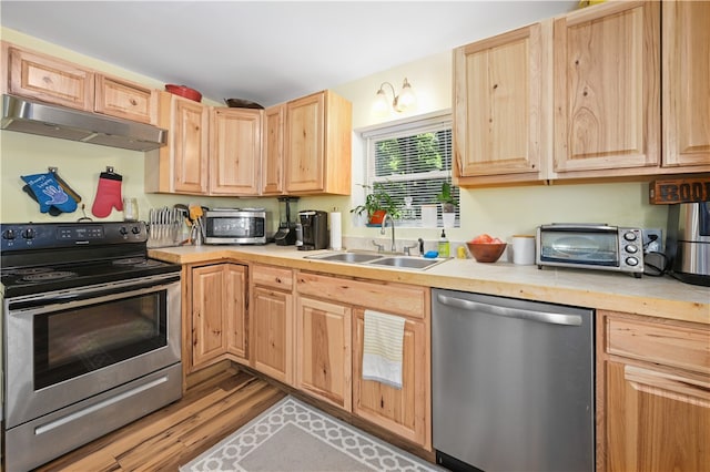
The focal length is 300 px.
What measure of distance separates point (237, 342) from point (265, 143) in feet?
5.62

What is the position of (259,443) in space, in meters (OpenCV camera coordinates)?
(-0.52, 1.12, 1.62)

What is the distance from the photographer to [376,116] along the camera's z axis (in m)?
2.44

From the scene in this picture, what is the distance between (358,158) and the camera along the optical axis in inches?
103

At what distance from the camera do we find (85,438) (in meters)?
1.59

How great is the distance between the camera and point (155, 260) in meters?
2.22

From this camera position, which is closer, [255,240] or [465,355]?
[465,355]

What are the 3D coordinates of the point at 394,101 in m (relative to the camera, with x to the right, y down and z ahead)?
(0.30, -1.02, 2.27)

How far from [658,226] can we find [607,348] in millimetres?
852

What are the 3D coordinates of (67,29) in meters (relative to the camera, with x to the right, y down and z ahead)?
(-1.81, -1.30, 1.89)

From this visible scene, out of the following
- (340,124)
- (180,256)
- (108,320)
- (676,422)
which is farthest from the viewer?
(340,124)

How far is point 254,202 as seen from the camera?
3230 millimetres

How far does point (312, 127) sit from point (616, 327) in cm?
220

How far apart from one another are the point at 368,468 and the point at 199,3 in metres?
2.60

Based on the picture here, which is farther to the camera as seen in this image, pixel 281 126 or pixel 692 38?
pixel 281 126

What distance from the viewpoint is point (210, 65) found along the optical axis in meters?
2.32

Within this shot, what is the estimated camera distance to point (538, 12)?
5.61 feet

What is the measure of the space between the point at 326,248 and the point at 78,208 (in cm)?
180

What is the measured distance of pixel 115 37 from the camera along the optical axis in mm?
1966

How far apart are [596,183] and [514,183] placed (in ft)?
1.33

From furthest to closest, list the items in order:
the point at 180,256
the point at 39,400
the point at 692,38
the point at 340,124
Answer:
the point at 340,124 > the point at 180,256 > the point at 39,400 > the point at 692,38

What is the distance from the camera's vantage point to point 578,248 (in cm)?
144
